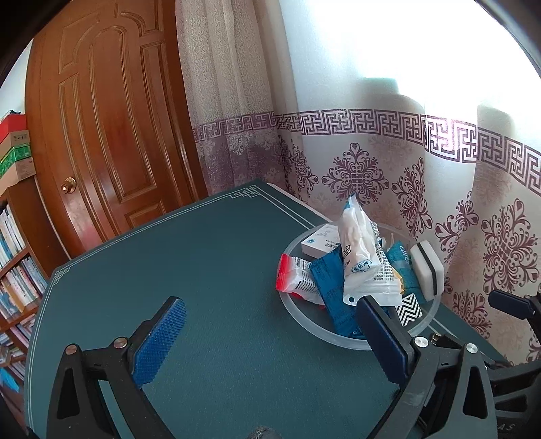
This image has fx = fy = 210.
Is the bowl located at (421, 329) farther from the camera than the surface at (326, 67), or is it the other way around?
=> the surface at (326, 67)
Is the white pouch located at (360, 260) farther from the camera than the red-ended sachet located at (296, 279), or is it the other way around?
=> the red-ended sachet
Is the small white box located at (319, 241) farther from the camera than the surface at (280, 399), or is it the other way around?
=> the small white box located at (319, 241)
